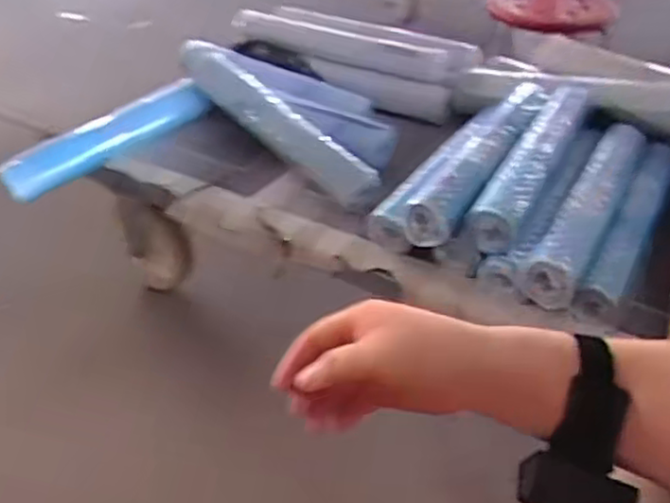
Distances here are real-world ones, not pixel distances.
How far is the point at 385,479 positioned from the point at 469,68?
2.198 feet

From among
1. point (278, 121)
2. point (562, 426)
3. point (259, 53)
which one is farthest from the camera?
point (259, 53)

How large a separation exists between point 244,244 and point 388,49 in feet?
1.435

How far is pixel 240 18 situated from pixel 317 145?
40.5 centimetres

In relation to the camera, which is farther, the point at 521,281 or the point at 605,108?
the point at 605,108

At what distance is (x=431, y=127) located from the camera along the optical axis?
1165 millimetres

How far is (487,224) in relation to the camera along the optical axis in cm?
85.4

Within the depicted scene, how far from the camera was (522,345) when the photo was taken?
45.7 centimetres

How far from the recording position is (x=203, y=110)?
1.229 m

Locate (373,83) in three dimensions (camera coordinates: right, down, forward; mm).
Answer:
(64, -283, 1201)

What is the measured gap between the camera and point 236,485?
0.864 meters

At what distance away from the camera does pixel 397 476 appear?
89.2 centimetres

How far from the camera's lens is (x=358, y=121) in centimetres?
112.4

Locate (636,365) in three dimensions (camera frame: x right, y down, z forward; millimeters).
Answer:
(192, 73, 456)

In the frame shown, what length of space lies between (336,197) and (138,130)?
0.379 metres

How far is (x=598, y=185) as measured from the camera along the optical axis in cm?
93.4

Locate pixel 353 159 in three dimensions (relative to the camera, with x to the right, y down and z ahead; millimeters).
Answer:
(27, -136, 1055)

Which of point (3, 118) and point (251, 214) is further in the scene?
point (3, 118)

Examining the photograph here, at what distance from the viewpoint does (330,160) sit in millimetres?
1061

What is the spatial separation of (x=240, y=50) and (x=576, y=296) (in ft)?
2.620

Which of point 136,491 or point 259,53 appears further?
point 259,53

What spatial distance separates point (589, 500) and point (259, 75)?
0.936m

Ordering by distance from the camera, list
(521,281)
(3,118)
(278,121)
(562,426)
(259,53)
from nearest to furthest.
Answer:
(562,426) → (521,281) → (278,121) → (259,53) → (3,118)
